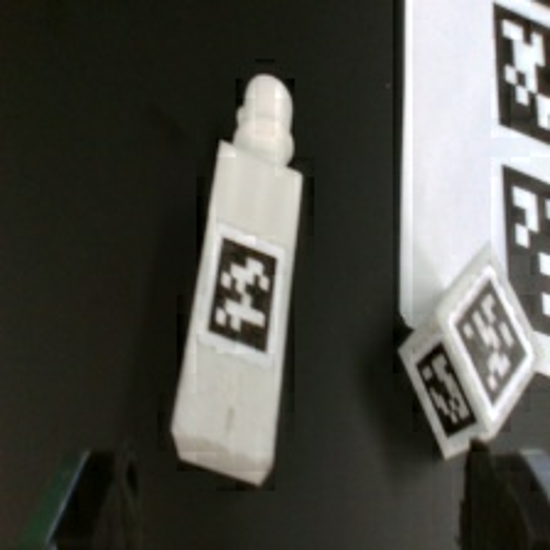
**Question:** camera to the point at (273, 344) distance pls
**Answer:** Approximately 126 mm.

**Question:** Report the depth value at the point at (342, 69).
**Answer:** Approximately 195 mm.

**Question:** What's the distance to the point at (327, 55) from the camera position?
**Answer:** Approximately 196 mm.

**Question:** Give me the depth of the point at (222, 111).
**Answer:** Approximately 179 mm.

